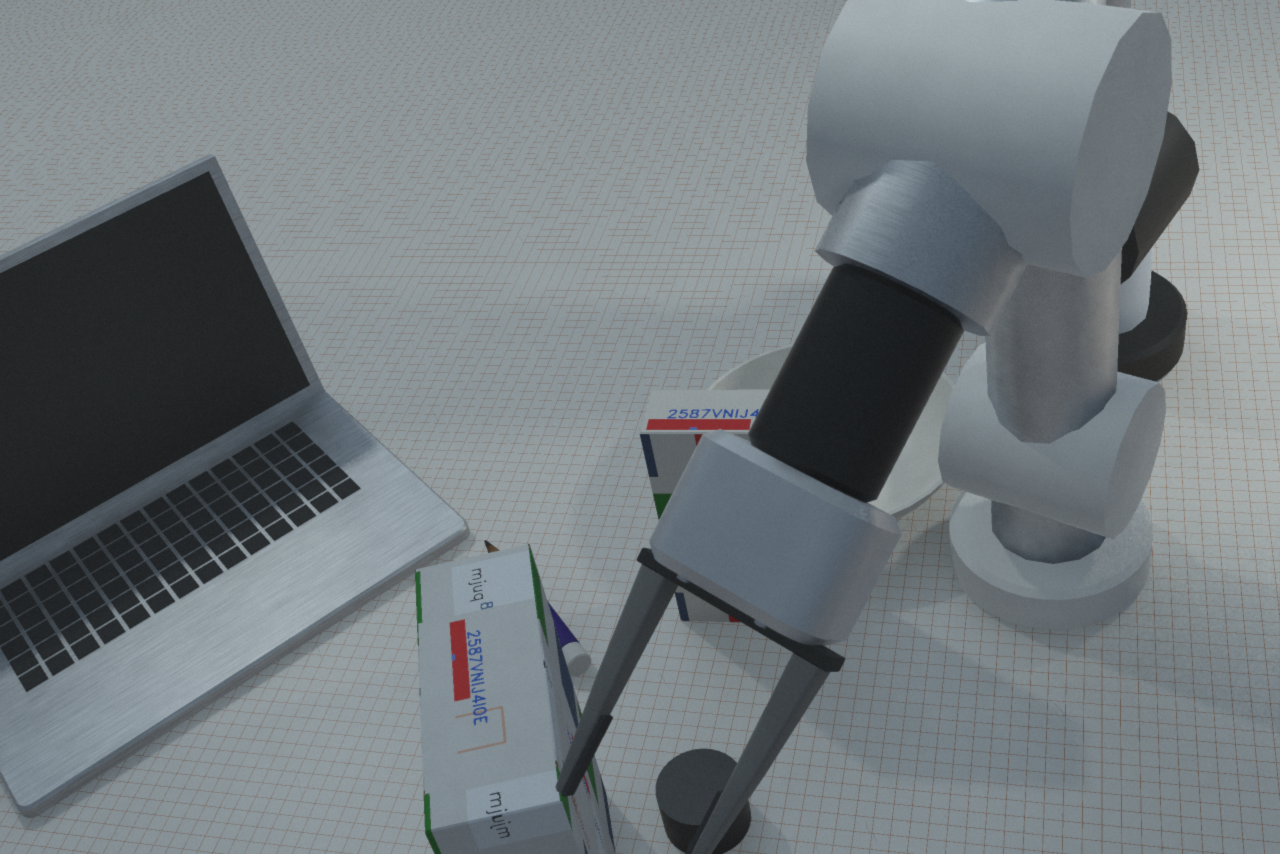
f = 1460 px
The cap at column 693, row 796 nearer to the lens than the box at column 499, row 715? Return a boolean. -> False
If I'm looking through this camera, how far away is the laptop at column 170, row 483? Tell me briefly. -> I'd say 111.9 centimeters.
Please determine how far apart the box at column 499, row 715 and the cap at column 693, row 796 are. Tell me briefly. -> I get 20.5 centimeters.
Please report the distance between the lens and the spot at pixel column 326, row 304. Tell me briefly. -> That's 128.9 centimeters.
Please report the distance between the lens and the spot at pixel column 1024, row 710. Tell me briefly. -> Looks like 85.1 centimeters.
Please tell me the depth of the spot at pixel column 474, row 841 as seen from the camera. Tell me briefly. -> Roughly 61.0 centimeters from the viewpoint.
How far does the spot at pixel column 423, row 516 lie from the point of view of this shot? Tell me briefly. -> The depth is 104.4 centimeters.
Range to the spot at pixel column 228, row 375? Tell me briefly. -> Maybe 112.8 centimeters.
